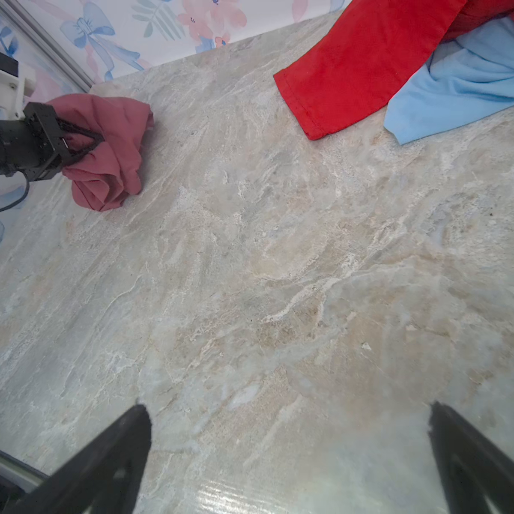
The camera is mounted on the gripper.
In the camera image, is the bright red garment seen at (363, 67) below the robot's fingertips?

no

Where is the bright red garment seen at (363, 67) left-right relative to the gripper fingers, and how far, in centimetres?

right by 9.8 cm

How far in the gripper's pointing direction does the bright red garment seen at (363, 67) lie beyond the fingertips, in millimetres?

390 mm

